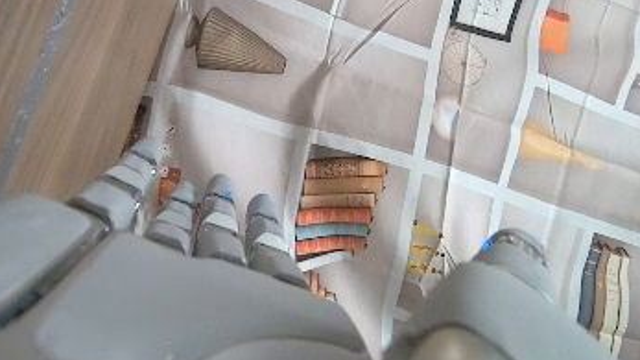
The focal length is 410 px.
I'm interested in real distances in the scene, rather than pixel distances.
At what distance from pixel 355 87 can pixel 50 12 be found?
398mm

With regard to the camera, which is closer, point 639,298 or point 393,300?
point 393,300

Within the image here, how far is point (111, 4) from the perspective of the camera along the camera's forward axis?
30.2 centimetres

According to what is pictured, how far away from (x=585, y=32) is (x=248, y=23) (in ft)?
1.63

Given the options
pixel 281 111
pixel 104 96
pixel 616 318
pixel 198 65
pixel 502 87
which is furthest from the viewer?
pixel 616 318

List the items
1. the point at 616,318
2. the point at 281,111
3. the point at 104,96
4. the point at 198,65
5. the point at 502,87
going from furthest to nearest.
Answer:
the point at 616,318 > the point at 502,87 > the point at 281,111 > the point at 198,65 > the point at 104,96

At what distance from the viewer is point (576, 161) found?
649mm

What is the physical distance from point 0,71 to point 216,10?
0.35 metres

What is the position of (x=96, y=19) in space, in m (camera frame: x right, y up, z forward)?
(-0.166, 0.110, 0.282)

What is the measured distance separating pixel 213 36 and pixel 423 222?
0.35m

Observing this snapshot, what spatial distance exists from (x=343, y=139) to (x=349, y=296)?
19.6cm

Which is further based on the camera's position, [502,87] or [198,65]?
[502,87]

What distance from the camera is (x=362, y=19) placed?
57.1 centimetres

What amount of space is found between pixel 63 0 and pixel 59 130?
3.70 inches

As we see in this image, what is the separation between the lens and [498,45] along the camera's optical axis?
61.9 cm

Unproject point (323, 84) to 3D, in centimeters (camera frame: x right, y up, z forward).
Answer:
(0.2, 12.0, 55.4)

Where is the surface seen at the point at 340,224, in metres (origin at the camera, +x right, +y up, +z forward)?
(0.024, -0.054, 0.561)

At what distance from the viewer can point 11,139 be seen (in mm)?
223

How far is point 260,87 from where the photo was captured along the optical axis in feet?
1.75

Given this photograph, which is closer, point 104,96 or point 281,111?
point 104,96

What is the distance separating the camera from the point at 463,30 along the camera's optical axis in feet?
2.00

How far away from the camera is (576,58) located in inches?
25.37

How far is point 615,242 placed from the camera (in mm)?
677
